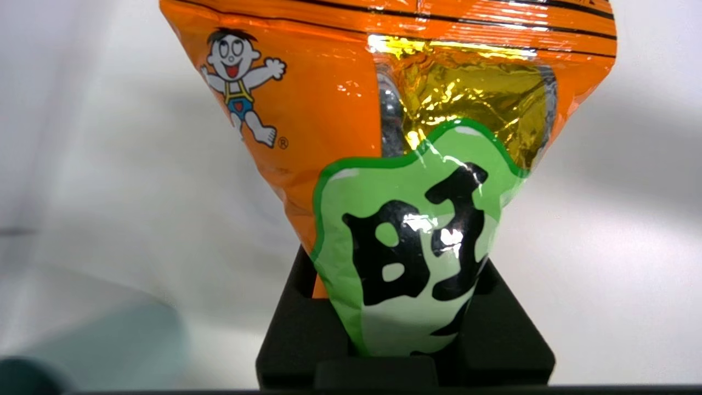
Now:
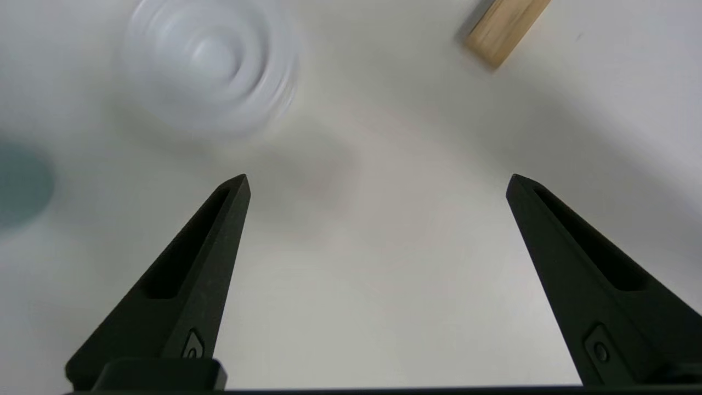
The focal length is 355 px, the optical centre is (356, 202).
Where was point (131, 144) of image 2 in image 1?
[237, 269]
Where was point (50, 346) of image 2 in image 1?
out of view
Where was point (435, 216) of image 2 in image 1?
[538, 252]
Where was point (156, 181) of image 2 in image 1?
[270, 296]
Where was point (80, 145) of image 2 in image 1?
[194, 283]
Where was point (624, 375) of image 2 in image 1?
on the gripper
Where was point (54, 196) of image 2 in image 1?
[186, 335]
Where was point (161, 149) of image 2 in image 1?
[265, 266]
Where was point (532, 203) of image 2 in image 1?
on the gripper
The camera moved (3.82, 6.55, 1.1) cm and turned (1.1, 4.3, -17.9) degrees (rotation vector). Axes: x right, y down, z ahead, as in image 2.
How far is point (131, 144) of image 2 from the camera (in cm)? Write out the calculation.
Match in image 1: (237, 269)
Lens distortion: small
Without the rotation = (237, 269) rotated by (-1.1, -4.3, 17.9) degrees = (190, 233)
Parallax in y = 233 - 144 = 89 px
Pixels from centre = 233 - 202 = 31 px
Depth = (focal length * move down - pixels from centre * move ahead) / parallax = (355 * 6.55 - 31 * 1.1) / 89 = (2325.25 - 34.1) / 89 = 2291.15 / 89 = 25.7 cm
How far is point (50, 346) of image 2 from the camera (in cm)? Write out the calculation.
Match in image 1: out of view, so can't triangulate
Estimated depth ~ 25.3 cm
